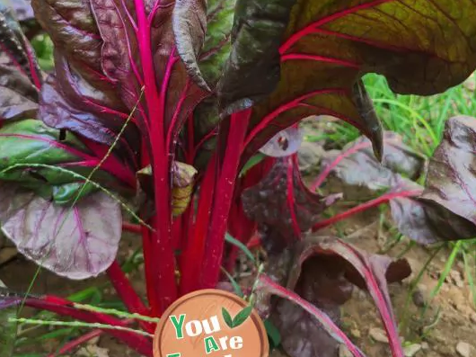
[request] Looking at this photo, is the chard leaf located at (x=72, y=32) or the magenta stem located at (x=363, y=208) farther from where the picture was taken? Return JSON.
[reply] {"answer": "magenta stem"}
